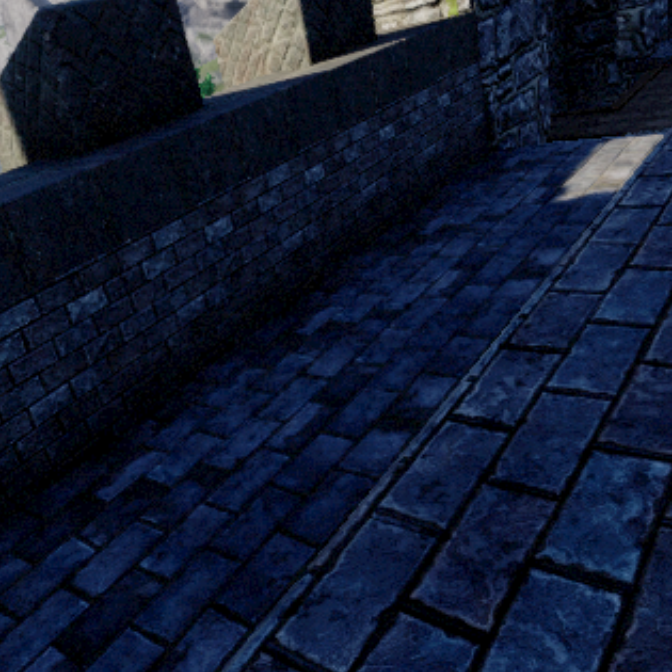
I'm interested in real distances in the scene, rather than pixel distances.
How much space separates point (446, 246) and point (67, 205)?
11.8 feet

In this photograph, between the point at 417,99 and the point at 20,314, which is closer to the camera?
the point at 20,314

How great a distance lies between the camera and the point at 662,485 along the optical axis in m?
1.78

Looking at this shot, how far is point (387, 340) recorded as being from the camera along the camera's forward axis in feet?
16.4

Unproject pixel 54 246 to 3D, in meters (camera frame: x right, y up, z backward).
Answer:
(-1.71, 0.54, -3.91)

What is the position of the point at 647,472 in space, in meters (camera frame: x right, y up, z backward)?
(0.74, -0.34, -1.83)

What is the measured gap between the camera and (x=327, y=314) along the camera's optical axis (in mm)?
5598

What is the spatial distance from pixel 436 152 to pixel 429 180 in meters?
0.34

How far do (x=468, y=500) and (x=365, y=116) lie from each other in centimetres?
545

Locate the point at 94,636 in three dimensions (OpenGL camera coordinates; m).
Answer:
(-1.09, -1.36, -2.93)

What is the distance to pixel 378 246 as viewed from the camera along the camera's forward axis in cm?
681

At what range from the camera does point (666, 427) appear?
1977 millimetres

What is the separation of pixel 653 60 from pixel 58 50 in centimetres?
1395

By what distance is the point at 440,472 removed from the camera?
1946 millimetres

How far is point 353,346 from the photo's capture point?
5.00 metres

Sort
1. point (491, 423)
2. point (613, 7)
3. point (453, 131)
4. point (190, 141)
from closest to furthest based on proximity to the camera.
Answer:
point (491, 423) → point (190, 141) → point (453, 131) → point (613, 7)

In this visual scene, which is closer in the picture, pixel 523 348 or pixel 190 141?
pixel 523 348

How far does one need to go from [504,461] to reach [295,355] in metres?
3.18

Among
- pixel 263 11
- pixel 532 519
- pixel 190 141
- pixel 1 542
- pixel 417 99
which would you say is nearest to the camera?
pixel 532 519

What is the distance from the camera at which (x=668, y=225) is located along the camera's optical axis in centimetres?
321

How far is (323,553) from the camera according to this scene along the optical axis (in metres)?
1.74

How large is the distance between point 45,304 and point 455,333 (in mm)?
2760

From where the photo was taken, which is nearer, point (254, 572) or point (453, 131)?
point (254, 572)
